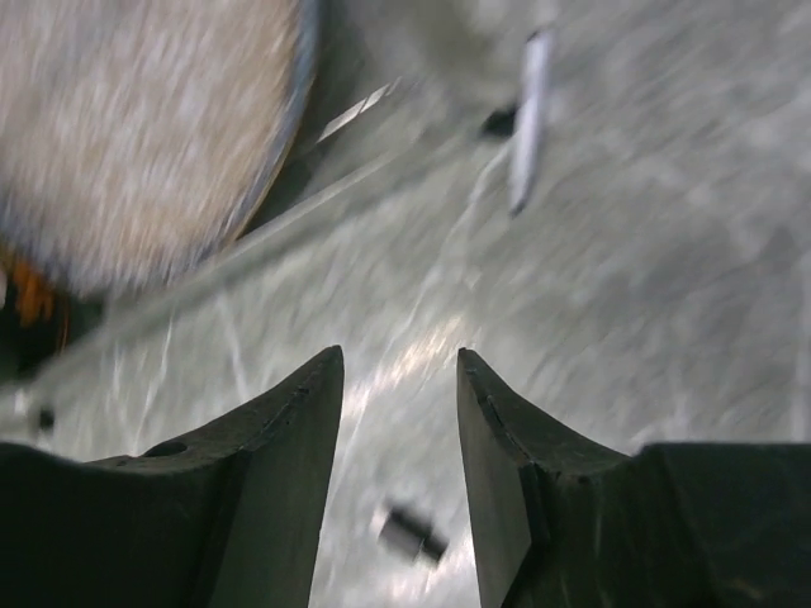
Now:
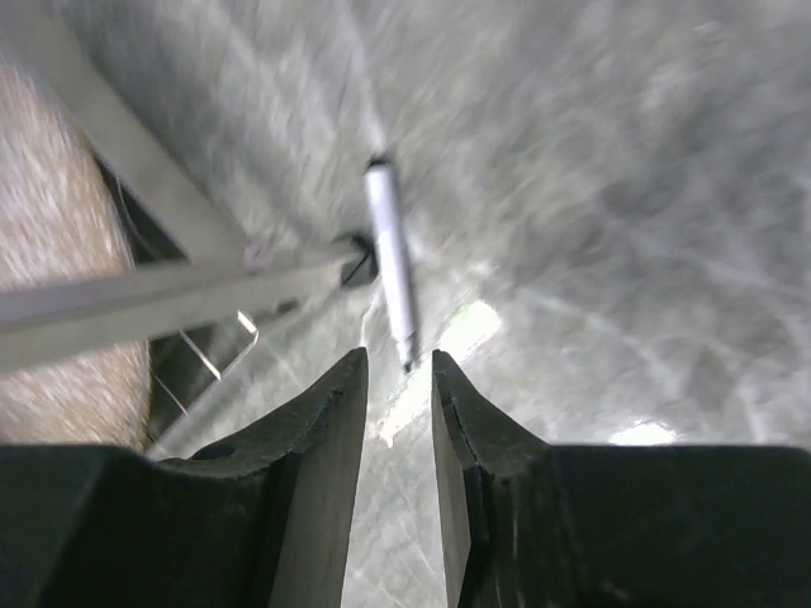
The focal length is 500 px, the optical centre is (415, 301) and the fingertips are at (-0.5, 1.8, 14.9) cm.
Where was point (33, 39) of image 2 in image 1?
out of view
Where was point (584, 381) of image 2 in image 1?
[672, 245]
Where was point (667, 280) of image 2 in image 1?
[764, 168]
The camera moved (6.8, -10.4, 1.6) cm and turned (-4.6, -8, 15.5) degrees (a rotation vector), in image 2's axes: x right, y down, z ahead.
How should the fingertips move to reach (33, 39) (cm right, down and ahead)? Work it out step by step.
Same point in image 1: out of view, so can't triangulate
Depth by eye: about 19.6 cm
Right of the camera: about -15.1 cm
Down from the camera: about -10.4 cm
From the fingertips = (right, down, depth) - fingertips = (-15.1, -10.4, 19.6) - (-0.5, 1.8, 14.9) = (-14.6, -12.2, 4.7) cm
Between the fingers? no
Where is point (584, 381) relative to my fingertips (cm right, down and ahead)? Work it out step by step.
Same point in image 1: (672, 245)
Lens distortion: small
Corrected for the turn = (672, 245) rotated by (4.6, 8, -15.5) degrees = (739, 113)
Parallax in y = 113 - 381 = -268 px
Pixels from centre = 113 - 301 = -188 px
Depth = (focal length * move down - pixels from centre * move ahead) / parallax = (500 * (-10.4) - (-188) * 1.6) / (-268) = (-5200 - (-300.8)) / (-268) = -4899.2 / (-268) = 18.3 cm
Right of the camera = (x - centre x) * depth / focal length = (584 - 415) * 18.3 / 500 = 6.2 cm
Down from the camera = (y - centre y) * depth / focal length = (381 - 301) * 18.3 / 500 = 2.9 cm
From the fingertips = (right, down, depth) - fingertips = (6.2, 2.9, 18.3) - (-0.5, 1.8, 14.9) = (6.7, 1.1, 3.4) cm
Between the fingers? no
